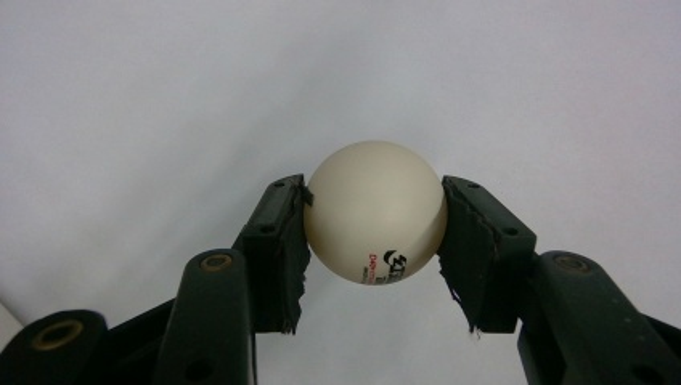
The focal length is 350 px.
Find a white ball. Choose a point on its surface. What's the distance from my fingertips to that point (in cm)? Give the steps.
Where the fingertips would meet: pixel (370, 215), depth ~ 11.4 cm
White ball: pixel (375, 220), depth ~ 7.5 cm
Ahead = object depth - fingertip depth = 7.5 - 11.4 = -3.9 cm
Right of the fingertips ~ -0.2 cm
Down from the fingertips ~ -0.2 cm
Total distance = sqrt(ahead**2 + right**2 + down**2) = sqrt((-3.9)**2 + (-0.2)**2 + (-0.2)**2) = 3.9 cm
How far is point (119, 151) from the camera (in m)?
0.195
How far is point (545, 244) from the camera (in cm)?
18.6
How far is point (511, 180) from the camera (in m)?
0.191
